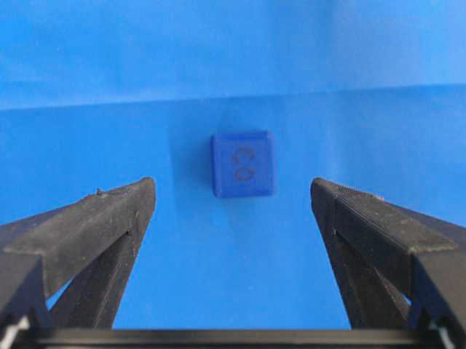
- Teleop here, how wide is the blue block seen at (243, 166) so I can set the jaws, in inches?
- Something like 1.5 inches.
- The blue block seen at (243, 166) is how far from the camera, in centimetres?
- The depth is 28.5 centimetres.
